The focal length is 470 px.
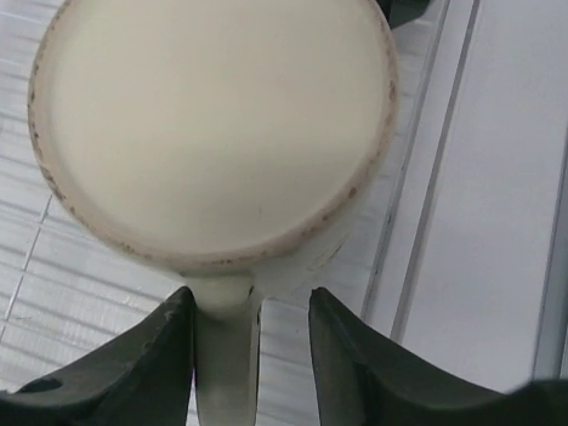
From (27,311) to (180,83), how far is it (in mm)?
207

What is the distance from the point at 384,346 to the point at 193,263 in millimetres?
50

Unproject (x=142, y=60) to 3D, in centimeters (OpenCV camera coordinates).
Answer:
(-4.0, -4.3, 13.2)

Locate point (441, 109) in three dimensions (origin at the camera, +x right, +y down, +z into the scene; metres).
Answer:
(0.093, -0.061, 0.289)

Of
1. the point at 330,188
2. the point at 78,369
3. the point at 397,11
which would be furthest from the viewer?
the point at 397,11

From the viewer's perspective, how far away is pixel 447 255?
0.269 meters

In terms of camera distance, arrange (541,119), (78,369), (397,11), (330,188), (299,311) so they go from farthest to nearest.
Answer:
(541,119)
(299,311)
(397,11)
(330,188)
(78,369)

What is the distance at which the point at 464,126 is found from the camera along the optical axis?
0.286 meters

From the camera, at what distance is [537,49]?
29.7 cm

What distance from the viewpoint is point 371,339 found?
0.100 metres

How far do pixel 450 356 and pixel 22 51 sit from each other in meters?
0.324

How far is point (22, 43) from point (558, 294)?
14.60 inches

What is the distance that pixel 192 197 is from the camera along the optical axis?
120 mm

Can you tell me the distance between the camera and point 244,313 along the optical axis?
128 mm

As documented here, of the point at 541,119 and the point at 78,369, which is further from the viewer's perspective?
the point at 541,119

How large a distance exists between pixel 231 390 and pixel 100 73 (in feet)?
0.323

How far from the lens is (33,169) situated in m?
0.287

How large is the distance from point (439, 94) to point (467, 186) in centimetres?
5.9

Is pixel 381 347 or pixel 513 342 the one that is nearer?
pixel 381 347

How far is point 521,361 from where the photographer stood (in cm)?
25.5

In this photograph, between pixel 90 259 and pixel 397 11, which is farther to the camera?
pixel 90 259

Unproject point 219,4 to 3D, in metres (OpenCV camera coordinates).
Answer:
(-0.019, -0.059, 0.136)

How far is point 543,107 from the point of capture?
0.288 m
